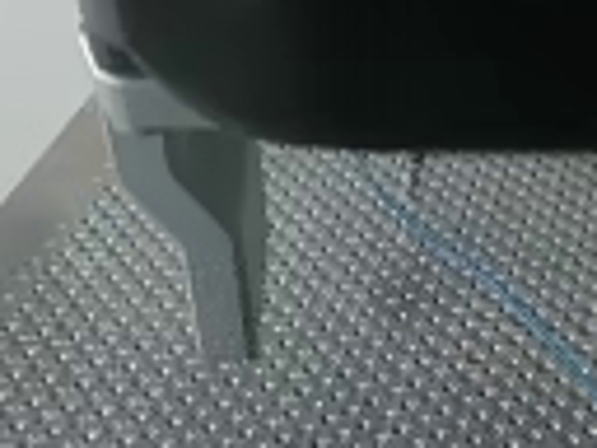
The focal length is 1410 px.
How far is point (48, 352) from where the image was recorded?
0.819m

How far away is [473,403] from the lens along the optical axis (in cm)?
76.8

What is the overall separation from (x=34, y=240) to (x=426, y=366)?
10.87 inches

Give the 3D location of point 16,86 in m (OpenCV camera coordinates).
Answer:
(-0.356, -0.174, 1.833)

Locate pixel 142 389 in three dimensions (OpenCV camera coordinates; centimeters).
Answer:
(-8.6, 9.2, 78.7)

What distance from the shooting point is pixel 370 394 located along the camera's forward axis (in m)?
0.779

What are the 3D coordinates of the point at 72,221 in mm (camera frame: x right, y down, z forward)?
(-146, -1, 932)

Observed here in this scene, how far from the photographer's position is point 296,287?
2.840ft

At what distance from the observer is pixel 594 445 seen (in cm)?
73.8

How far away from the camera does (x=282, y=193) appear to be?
0.956 meters

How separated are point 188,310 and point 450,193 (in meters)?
0.207

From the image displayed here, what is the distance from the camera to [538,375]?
30.97 inches

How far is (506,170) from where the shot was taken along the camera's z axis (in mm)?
976

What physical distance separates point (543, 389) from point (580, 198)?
0.207 meters

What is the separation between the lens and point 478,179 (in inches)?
38.01
